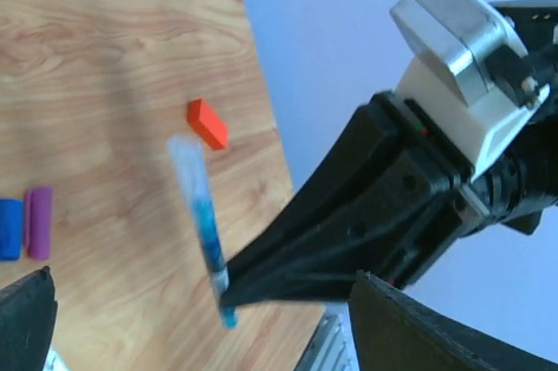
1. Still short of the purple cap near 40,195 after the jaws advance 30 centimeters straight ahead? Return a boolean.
False
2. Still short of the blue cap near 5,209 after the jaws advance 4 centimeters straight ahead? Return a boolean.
True
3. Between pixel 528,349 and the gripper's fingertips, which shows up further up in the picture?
The gripper's fingertips
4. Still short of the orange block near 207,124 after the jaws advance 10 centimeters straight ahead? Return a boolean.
True
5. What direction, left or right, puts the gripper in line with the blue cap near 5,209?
Left!
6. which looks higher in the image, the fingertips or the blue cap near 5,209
The blue cap near 5,209
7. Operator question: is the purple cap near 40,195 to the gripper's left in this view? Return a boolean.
True
